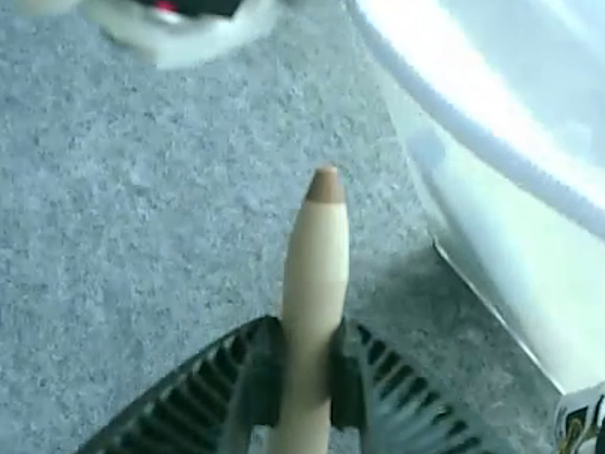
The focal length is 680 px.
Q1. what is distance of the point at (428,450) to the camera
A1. About 93 mm.

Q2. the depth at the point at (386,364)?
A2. About 115 mm.

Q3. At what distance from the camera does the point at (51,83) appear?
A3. About 342 mm.

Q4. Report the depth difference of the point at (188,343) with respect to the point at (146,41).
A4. About 198 mm.

